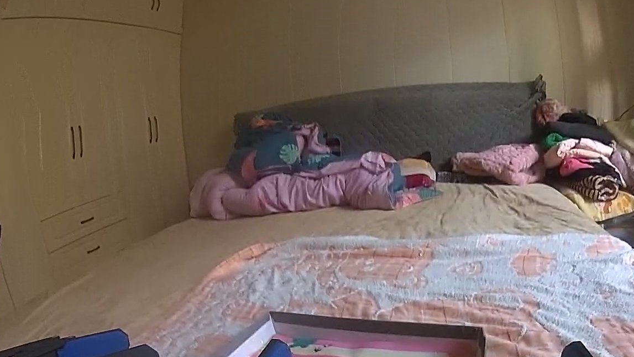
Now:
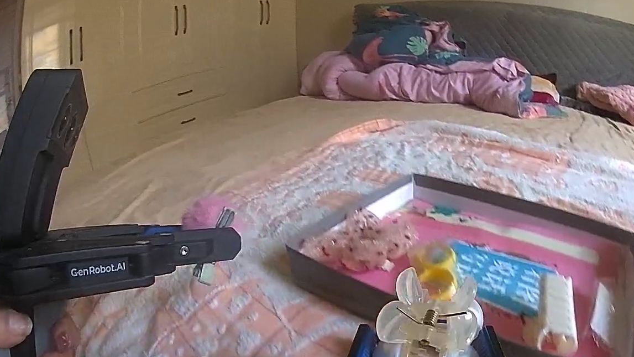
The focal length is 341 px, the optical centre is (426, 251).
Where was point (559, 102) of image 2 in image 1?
[436, 180]
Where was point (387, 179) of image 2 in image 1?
[255, 314]
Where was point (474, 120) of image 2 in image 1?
[346, 224]
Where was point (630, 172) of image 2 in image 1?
[498, 244]
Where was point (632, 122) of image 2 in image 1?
[508, 181]
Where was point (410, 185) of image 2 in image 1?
[269, 323]
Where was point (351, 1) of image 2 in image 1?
[231, 110]
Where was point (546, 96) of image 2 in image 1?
[422, 177]
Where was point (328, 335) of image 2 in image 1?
out of view
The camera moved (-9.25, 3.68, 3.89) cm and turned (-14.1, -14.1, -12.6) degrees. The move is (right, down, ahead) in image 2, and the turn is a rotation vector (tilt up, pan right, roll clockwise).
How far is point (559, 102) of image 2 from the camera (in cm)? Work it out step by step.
In image 1: (436, 180)
Lens distortion: too large to triangulate
Estimated depth ≈ 164.1 cm
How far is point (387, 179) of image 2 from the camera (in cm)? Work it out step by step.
In image 1: (255, 314)
Lens distortion: too large to triangulate
Estimated depth ≈ 53.2 cm
